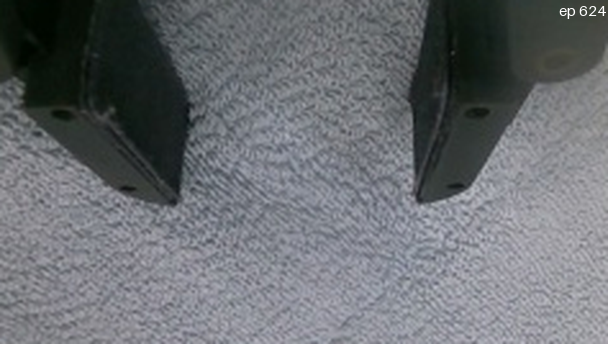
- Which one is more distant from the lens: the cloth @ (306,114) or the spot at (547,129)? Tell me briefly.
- The more distant is the spot at (547,129).
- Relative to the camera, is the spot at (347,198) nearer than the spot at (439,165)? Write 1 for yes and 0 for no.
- 0
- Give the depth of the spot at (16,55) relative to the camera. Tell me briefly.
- Roughly 0.072 metres.
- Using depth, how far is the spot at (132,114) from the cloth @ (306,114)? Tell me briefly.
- Somewhere around 0.045 metres.
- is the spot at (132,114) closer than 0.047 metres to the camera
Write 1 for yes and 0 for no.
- 0
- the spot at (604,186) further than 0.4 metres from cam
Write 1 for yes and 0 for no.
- 0
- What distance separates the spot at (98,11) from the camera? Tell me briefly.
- It's about 0.078 metres away.
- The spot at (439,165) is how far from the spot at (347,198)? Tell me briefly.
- Somewhere around 0.052 metres.
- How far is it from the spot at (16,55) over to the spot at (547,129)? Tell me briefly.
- It's about 0.128 metres.
